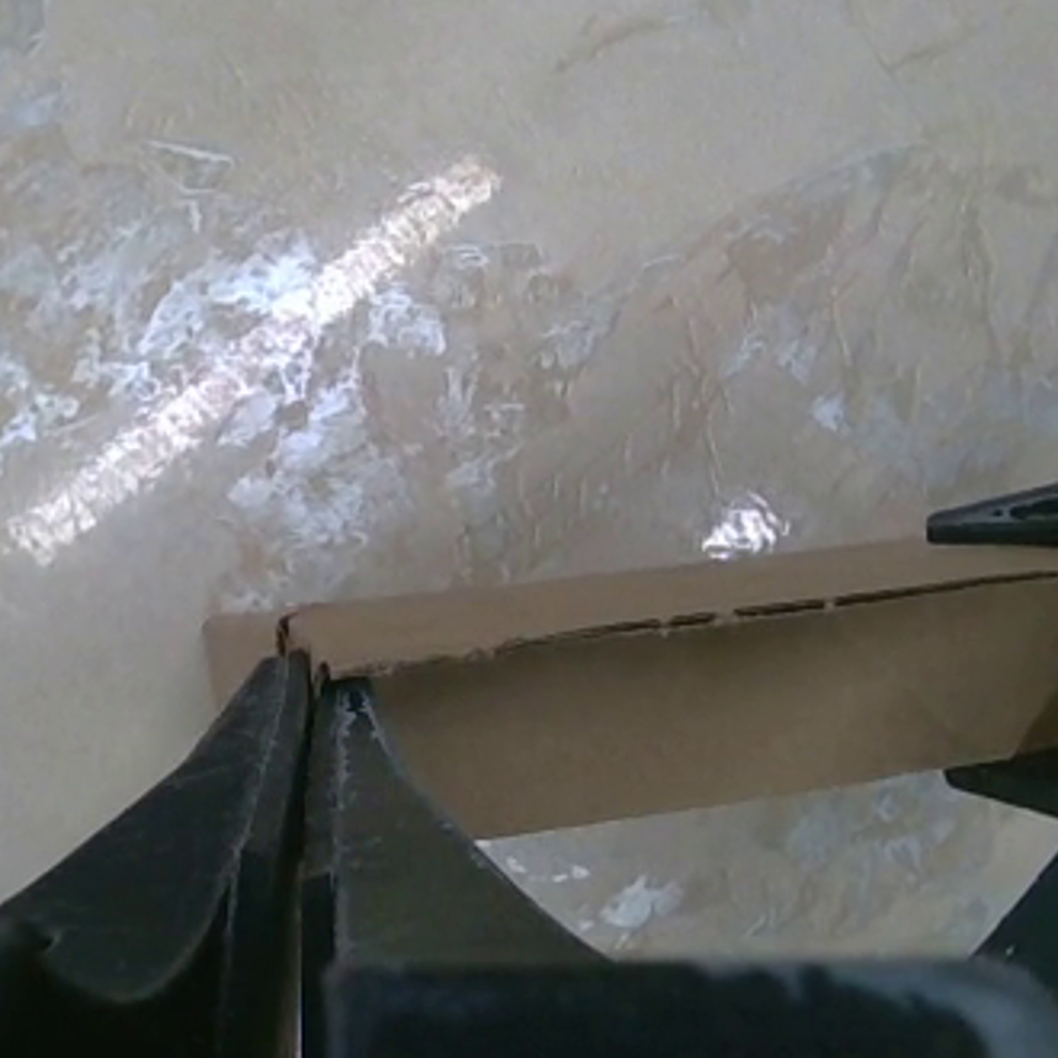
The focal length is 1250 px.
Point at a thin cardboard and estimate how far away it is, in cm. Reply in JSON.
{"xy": [578, 700], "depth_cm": 15.1}
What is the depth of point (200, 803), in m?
0.098
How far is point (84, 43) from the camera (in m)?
0.300
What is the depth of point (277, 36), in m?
0.309
